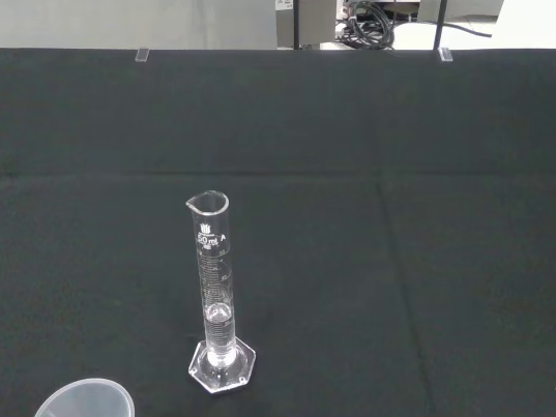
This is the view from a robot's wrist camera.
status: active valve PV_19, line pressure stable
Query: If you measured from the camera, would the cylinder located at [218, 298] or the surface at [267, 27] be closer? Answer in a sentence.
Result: Looking at the cylinder located at [218, 298] and the surface at [267, 27], what sits nearer the lens is the cylinder located at [218, 298].
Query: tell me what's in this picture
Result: a clear graduated cylinder with some liquid in it stands on a dark cloth, with part of a translucent round container at the bottom left and some coiled cables in the background.
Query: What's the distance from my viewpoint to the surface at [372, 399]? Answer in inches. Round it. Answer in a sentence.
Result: In camera coordinates, the surface at [372, 399] has a depth of 22 inches.
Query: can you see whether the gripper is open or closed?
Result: no, the gripper isn't in view
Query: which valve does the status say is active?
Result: PV_19
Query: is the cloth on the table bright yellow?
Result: no, the cloth is a dark, nearly black color.
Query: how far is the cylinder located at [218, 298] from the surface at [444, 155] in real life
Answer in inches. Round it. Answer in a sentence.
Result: The real-world distance between the surface at [444, 155] and the cylinder located at [218, 298] is approximately 18 inches.
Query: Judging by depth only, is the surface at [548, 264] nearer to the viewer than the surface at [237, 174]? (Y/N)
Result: Y.
